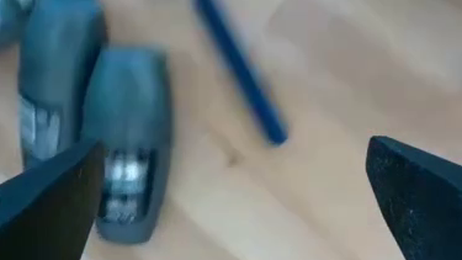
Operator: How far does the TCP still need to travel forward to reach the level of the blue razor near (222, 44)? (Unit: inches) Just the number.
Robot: 4.1
